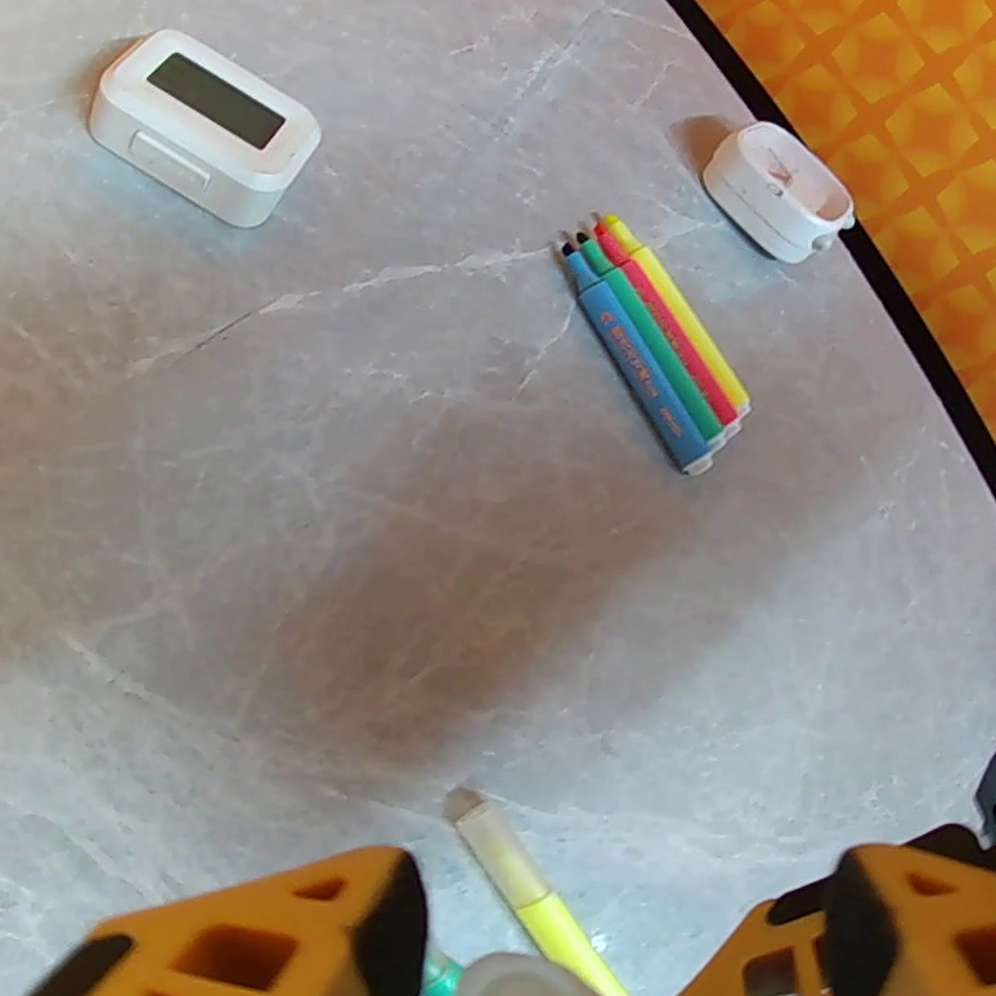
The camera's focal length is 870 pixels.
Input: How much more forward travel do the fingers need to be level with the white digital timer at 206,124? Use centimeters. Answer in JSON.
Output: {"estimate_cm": 24.1}
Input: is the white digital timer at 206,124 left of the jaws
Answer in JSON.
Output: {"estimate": true}
